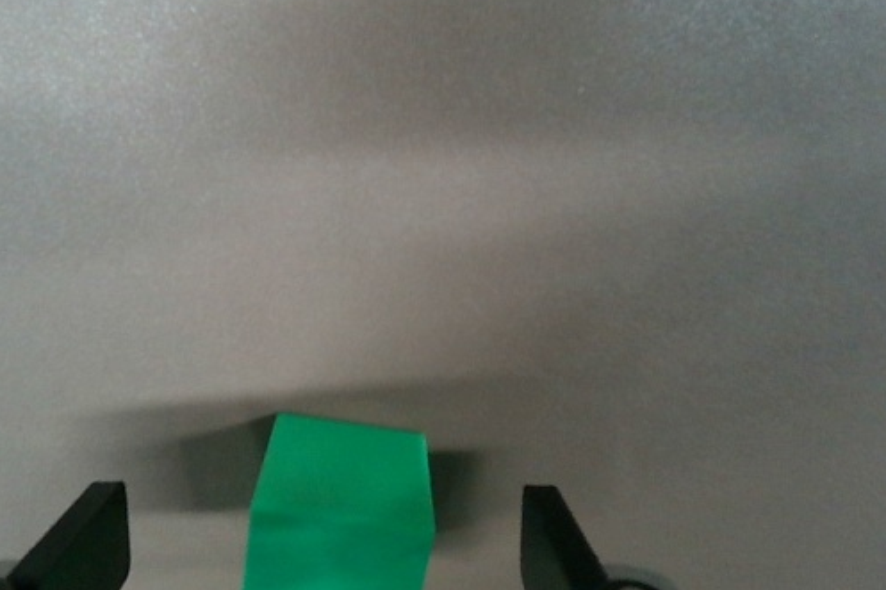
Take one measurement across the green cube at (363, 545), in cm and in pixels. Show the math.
True size ≈ 3.4 cm
Endpoints: (248, 529), (430, 555)
Size in the image = sqrt((430 - 248)^2 + (555 - 529)^2) = 184 px
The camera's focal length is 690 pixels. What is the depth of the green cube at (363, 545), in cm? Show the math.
Distance from the camera = focal length * true size / size in the image = 690 * 3.4 / 184 = 12.8 cm
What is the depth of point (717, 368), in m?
0.145
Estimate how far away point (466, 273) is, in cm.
14.1
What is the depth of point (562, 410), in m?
0.149
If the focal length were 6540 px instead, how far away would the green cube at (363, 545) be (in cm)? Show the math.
Distance from the camera = focal length * true size / size in the image = 6540 * 3.4 / 184 = 120.8 cm
